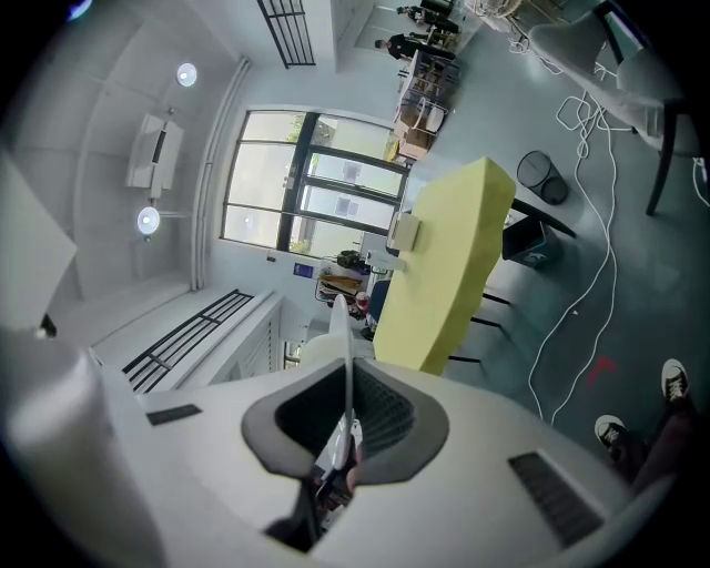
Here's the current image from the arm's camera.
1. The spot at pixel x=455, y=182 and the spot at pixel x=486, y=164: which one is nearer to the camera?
spot at pixel x=486, y=164
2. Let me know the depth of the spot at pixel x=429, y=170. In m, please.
2.41
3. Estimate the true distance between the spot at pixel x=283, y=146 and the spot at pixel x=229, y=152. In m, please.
1.44
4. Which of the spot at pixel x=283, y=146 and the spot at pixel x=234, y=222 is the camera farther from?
spot at pixel x=234, y=222
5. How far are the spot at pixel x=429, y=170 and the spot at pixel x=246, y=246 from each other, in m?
4.26
